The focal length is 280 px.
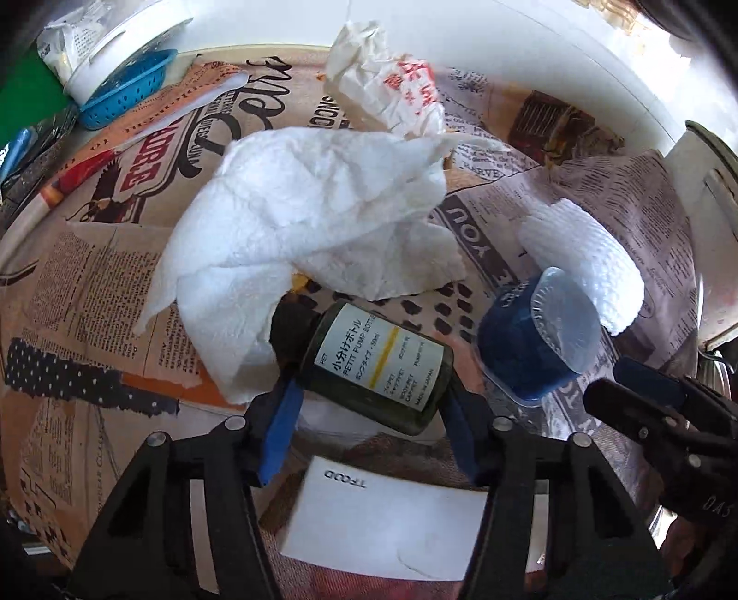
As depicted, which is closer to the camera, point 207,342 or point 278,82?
point 207,342

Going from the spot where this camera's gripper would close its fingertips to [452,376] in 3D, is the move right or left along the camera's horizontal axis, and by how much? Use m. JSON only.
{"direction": "right", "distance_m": 0.031}

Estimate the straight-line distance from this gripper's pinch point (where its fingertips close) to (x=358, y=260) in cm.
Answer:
5.5

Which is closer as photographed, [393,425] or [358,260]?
[393,425]

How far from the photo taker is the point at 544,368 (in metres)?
0.117

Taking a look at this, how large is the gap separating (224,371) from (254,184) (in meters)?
0.072

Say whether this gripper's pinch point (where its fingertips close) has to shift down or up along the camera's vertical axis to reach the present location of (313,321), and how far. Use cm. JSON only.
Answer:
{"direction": "up", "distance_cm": 2.6}

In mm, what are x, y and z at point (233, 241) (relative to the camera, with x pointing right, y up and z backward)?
(-50, 20, -93)

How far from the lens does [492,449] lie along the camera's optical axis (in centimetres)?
6.7

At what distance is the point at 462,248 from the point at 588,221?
99mm

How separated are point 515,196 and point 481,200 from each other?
0.048m

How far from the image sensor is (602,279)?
0.136m

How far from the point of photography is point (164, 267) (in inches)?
3.33

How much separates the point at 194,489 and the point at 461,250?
20.6 centimetres

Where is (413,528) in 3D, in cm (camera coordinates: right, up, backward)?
(1.8, -9.6, -8.9)

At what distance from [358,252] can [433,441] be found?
0.100 meters

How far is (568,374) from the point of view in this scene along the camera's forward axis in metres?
0.109

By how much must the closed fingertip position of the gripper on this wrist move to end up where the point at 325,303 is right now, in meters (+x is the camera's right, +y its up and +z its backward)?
(-0.022, 0.032, -0.014)

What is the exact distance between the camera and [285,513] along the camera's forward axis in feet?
0.312

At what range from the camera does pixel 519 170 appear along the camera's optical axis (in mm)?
243

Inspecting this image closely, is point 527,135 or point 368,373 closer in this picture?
point 368,373

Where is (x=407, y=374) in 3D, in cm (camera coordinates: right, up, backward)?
(1.3, -2.6, -9.4)

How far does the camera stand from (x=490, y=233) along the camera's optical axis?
0.193 metres

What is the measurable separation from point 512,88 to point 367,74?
0.300 meters

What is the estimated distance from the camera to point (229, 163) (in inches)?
3.57

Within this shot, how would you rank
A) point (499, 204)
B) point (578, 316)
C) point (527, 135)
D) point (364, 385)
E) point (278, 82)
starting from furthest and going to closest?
point (527, 135) > point (278, 82) > point (499, 204) > point (578, 316) > point (364, 385)

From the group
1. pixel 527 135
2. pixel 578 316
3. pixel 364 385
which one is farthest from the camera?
pixel 527 135
